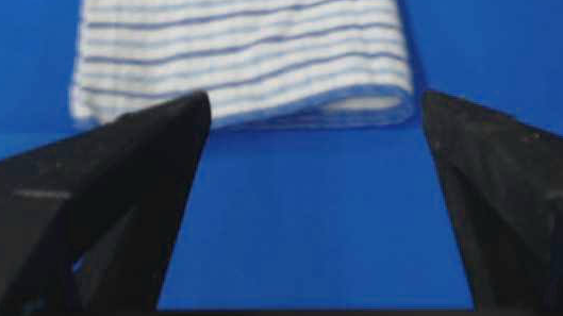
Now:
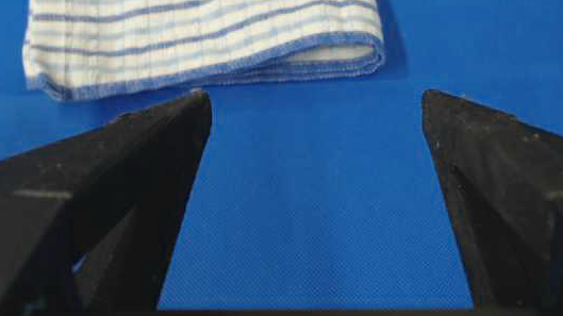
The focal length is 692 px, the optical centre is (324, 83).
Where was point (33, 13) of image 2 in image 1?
[83, 55]
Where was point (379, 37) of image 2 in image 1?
[408, 90]
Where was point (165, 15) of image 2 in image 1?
[206, 60]
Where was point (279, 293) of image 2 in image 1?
out of view
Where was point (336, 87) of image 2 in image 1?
[365, 136]
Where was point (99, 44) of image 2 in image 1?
[143, 86]
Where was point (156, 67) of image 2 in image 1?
hidden
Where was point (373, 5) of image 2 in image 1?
[404, 58]
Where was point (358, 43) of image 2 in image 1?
[387, 94]
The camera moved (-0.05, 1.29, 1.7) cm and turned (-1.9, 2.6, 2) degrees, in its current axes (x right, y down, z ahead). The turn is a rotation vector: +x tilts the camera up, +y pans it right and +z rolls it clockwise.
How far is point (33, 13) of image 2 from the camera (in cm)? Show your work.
Same point in image 1: (83, 55)
Lens distortion: small
With the camera's turn undone = (83, 55) rotated by (1.9, -2.6, -2) degrees = (45, 40)
Shift in y = 40 - 13 = 27 px
Pixels from centre = 40 - 83 = -43 px
Depth = (focal length · move down - pixels from centre · move ahead) / shift = (692 · 1.29 - (-43) · 1.7) / 27 = (892.68 - (-73.1)) / 27 = 965.78 / 27 = 35.8 cm
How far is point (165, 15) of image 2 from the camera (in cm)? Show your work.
Same point in image 1: (206, 60)
Lens distortion: small
With the camera's turn undone = (206, 60) rotated by (1.9, -2.6, -2) degrees = (172, 41)
Shift in y = 41 - 15 = 26 px
Pixels from centre = 41 - 83 = -42 px
Depth = (focal length · move down - pixels from centre · move ahead) / shift = (692 · 1.29 - (-42) · 1.7) / 26 = (892.68 - (-71.4)) / 26 = 964.08 / 26 = 37.1 cm
